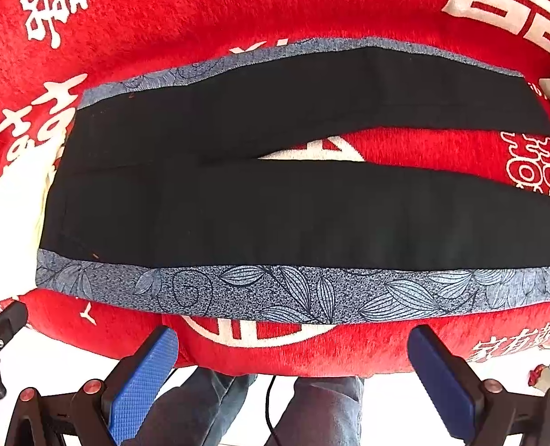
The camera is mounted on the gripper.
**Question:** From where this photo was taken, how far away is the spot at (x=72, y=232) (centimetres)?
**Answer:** 30.6 centimetres

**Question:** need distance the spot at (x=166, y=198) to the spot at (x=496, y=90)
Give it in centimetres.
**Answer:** 45.5 centimetres

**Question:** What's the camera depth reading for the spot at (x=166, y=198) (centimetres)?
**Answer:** 29.4 centimetres

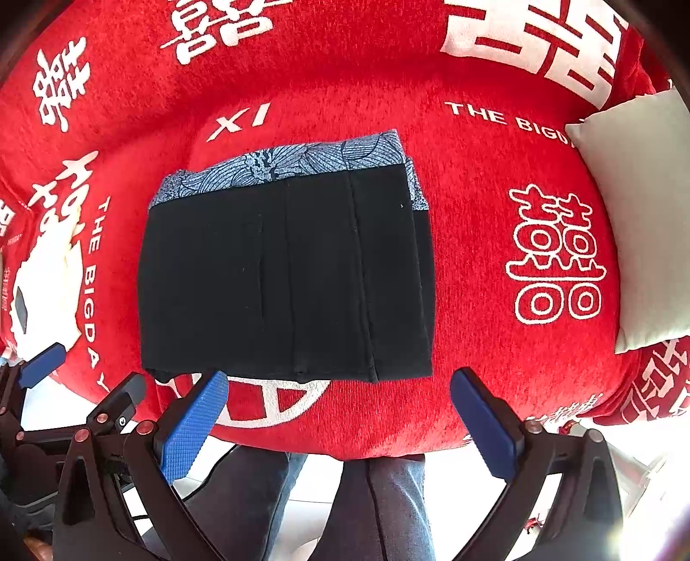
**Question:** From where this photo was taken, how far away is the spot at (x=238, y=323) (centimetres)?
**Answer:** 20.8 centimetres

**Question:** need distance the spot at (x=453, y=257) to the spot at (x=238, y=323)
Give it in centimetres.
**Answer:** 22.1 centimetres

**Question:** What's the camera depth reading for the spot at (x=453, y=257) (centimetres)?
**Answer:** 26.2 centimetres

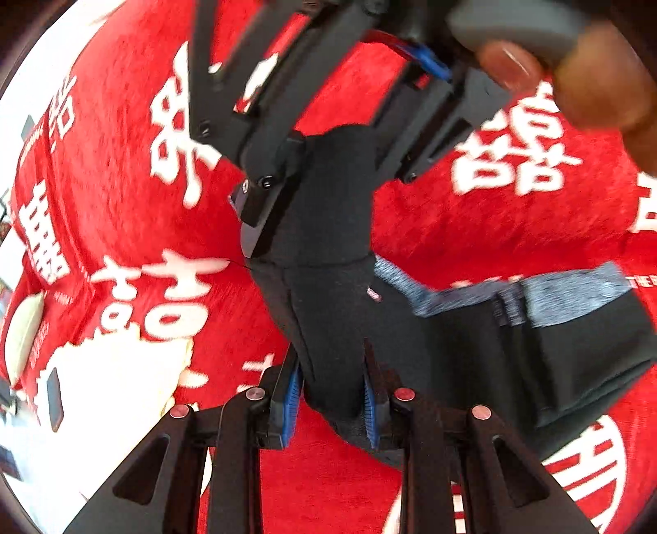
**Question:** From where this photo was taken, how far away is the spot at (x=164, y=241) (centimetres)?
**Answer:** 34.0 centimetres

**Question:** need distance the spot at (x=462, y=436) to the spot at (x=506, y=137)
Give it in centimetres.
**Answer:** 28.0 centimetres

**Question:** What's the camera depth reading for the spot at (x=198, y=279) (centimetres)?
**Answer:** 37.6 centimetres

